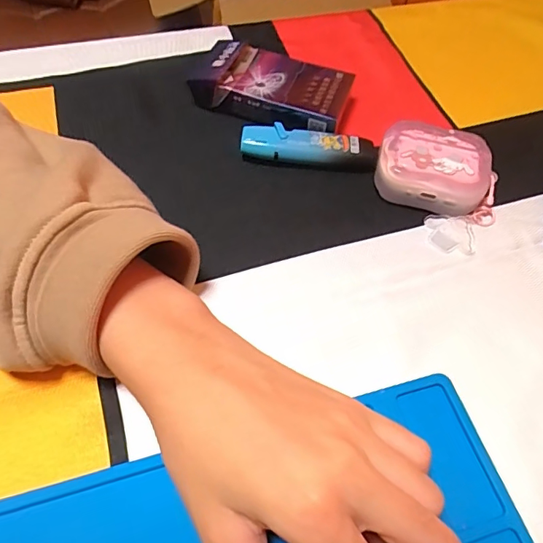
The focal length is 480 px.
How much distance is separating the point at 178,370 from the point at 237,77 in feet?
0.717

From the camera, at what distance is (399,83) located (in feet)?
1.228

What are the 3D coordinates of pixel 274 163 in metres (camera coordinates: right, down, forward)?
(0.002, -0.068, 0.305)

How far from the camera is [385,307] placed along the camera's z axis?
254mm

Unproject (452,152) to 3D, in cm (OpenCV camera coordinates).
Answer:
(10.7, -7.0, 28.5)

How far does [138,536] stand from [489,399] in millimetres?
167

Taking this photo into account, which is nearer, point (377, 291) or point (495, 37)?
point (377, 291)

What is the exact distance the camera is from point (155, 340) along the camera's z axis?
19.3 cm

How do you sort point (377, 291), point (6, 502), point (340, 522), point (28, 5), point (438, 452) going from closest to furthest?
point (340, 522)
point (6, 502)
point (438, 452)
point (377, 291)
point (28, 5)

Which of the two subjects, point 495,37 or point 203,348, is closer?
point 203,348

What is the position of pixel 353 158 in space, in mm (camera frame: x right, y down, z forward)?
(51, -71, 302)

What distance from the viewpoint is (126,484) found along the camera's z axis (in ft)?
0.665

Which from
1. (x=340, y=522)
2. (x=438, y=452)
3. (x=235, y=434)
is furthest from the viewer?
(x=438, y=452)

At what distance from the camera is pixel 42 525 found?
0.194 metres

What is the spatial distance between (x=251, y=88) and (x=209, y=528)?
0.842 ft

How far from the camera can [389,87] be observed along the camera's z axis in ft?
1.224

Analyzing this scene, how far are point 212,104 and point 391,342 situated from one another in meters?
0.200

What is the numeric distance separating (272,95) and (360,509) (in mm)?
251

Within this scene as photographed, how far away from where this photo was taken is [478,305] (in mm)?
257

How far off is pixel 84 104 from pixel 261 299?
0.677 ft

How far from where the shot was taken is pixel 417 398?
0.228 m

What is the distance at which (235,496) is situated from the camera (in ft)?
0.549

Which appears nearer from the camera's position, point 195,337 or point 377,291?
point 195,337
